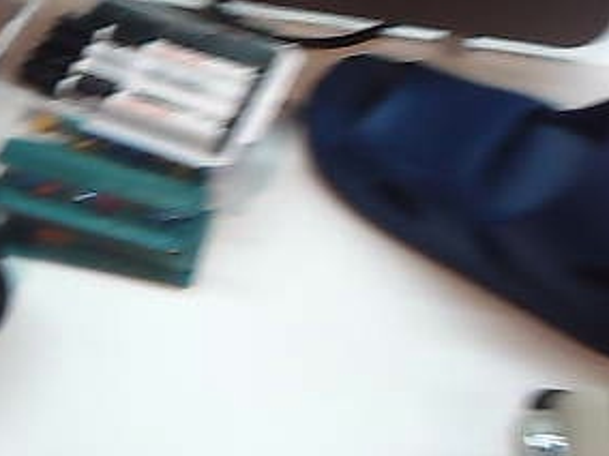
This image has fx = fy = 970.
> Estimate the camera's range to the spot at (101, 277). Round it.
59 centimetres
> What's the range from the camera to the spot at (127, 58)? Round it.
59 centimetres
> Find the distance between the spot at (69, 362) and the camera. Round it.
55 centimetres
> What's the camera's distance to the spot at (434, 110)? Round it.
60 centimetres
